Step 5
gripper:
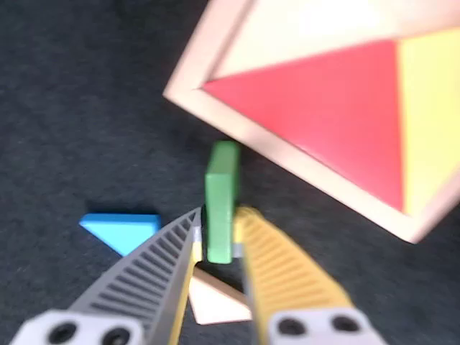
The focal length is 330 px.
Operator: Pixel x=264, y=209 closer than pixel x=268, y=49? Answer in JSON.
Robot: {"estimate": false}
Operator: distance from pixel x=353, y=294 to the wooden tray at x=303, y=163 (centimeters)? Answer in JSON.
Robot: {"estimate_cm": 7.5}
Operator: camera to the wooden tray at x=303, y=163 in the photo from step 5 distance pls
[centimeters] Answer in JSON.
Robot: {"estimate_cm": 12.9}
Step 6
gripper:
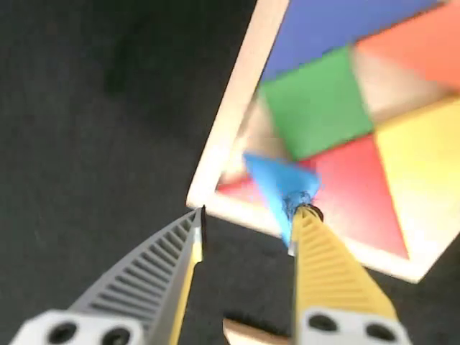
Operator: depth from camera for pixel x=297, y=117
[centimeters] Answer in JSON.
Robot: {"estimate_cm": 12.8}
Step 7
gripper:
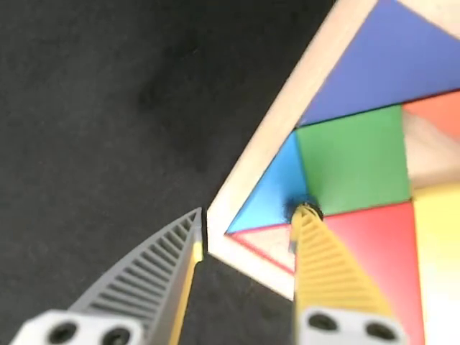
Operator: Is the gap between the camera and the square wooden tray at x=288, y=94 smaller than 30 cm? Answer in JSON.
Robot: {"estimate": true}
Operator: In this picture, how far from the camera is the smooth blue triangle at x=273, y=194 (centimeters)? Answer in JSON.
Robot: {"estimate_cm": 12.4}
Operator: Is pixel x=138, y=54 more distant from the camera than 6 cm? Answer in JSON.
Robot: {"estimate": true}
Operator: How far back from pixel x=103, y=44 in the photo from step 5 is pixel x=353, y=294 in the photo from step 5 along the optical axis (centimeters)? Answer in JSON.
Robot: {"estimate_cm": 3.9}
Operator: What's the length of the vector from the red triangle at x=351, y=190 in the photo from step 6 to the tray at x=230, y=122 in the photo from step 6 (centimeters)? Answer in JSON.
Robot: {"estimate_cm": 6.0}
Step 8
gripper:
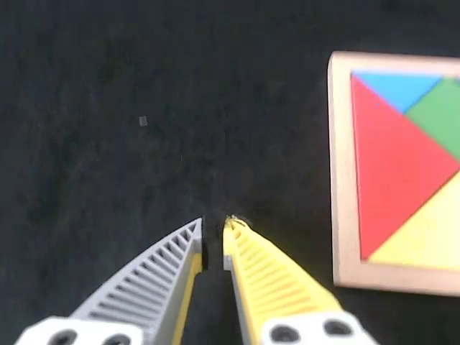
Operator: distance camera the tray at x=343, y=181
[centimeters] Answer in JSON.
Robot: {"estimate_cm": 15.1}
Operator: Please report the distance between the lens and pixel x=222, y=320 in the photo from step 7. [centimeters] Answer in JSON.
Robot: {"estimate_cm": 14.7}
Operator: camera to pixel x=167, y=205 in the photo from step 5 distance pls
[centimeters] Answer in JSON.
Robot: {"estimate_cm": 14.2}
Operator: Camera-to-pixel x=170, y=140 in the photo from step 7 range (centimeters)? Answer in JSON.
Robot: {"estimate_cm": 12.5}
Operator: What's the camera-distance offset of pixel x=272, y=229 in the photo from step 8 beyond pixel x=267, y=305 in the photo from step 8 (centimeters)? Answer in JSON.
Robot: {"estimate_cm": 6.5}
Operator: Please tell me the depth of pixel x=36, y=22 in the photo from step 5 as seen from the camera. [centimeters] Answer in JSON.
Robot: {"estimate_cm": 11.6}
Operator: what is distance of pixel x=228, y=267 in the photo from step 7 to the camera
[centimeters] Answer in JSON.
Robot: {"estimate_cm": 13.8}
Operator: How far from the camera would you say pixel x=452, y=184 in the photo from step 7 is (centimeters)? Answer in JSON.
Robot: {"estimate_cm": 11.5}
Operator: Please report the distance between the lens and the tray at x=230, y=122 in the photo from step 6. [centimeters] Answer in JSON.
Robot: {"estimate_cm": 12.9}
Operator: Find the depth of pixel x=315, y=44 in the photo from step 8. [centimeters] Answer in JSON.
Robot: {"estimate_cm": 17.5}
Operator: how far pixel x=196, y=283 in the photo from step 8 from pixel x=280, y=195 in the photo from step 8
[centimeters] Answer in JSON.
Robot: {"estimate_cm": 5.5}
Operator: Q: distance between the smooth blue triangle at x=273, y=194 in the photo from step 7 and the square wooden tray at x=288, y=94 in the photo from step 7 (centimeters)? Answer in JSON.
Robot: {"estimate_cm": 3.7}
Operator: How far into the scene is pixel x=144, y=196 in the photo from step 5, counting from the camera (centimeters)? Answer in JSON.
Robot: {"estimate_cm": 14.1}
